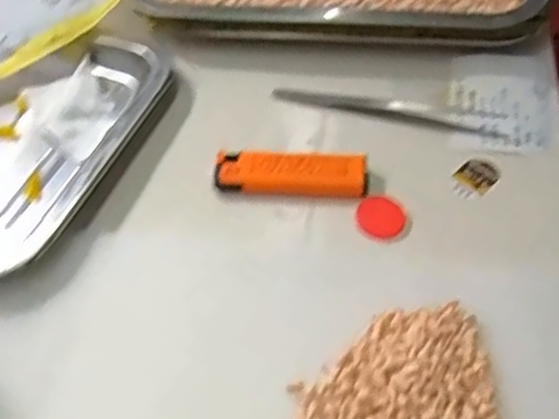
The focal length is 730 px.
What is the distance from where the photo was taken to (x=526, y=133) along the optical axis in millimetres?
405

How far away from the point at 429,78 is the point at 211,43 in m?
0.134

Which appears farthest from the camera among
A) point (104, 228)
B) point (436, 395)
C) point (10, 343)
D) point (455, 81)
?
point (455, 81)

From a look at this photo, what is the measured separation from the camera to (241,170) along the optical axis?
38.8cm

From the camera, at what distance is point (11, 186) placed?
0.399m

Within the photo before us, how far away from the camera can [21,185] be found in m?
0.400

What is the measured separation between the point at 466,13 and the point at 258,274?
0.203 meters

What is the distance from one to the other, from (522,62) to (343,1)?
0.114 metres

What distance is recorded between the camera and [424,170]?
394 millimetres

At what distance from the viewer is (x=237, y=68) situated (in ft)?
1.464

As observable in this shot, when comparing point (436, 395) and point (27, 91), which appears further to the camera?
point (27, 91)

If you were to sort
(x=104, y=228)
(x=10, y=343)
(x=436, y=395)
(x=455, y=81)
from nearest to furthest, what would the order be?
(x=436, y=395), (x=10, y=343), (x=104, y=228), (x=455, y=81)

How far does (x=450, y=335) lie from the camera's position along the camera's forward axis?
32.6cm

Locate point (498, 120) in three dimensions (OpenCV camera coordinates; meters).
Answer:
(0.123, -0.050, 0.408)

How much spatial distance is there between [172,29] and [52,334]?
19.7 cm

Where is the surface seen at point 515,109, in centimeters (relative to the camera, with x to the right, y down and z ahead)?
(13.5, -5.7, 41.5)

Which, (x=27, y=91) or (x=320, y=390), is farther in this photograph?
(x=27, y=91)

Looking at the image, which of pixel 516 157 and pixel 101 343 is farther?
pixel 516 157

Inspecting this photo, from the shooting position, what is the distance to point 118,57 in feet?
1.475

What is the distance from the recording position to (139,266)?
1.208 ft

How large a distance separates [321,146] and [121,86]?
12.9 centimetres

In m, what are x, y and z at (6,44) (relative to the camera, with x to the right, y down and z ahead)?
(-0.168, -0.102, 0.450)

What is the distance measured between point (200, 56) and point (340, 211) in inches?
5.49
